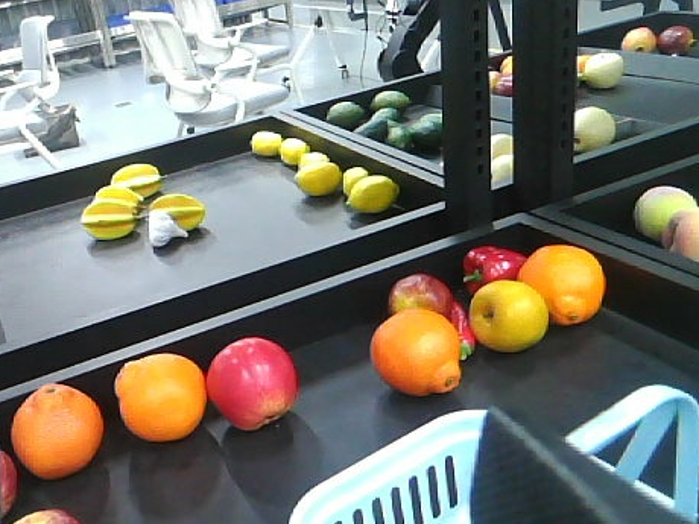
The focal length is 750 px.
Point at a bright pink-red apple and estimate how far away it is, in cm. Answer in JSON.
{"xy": [251, 377], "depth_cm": 75.4}
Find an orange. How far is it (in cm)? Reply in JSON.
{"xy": [60, 426], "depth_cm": 74.0}
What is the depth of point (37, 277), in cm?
124.3
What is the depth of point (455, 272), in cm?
98.5
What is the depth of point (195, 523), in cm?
68.8
